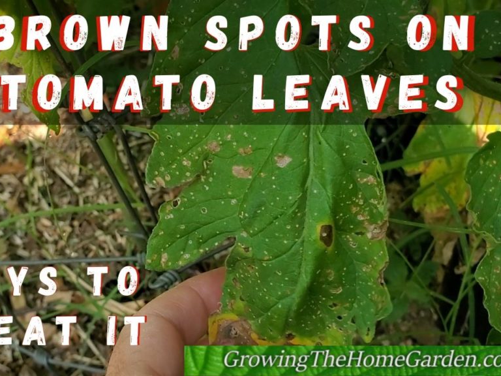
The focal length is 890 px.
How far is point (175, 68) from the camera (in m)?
0.412
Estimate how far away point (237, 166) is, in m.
0.420
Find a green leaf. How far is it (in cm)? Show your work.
Location: (277, 226)
Edges: (156, 126), (385, 313)
Apparent span = √((385 − 156)² + (313 − 126)²) = 296 px
Real span ≈ 14.0 cm
Depth = focal length × real span / apparent span = 890 × 14.0 / 296 = 42.1 cm
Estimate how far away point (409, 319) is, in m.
0.624
